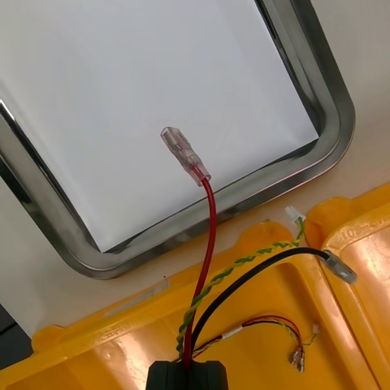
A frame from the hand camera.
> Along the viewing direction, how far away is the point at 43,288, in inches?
Roughly 12.5 inches
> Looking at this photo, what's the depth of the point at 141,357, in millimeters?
Roughly 331 millimeters
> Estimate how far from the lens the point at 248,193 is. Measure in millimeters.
Roughly 253 millimeters
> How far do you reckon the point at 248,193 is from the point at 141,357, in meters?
Roughly 0.216 meters
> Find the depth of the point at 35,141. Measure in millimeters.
Roughly 273 millimeters
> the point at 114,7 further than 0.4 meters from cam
No
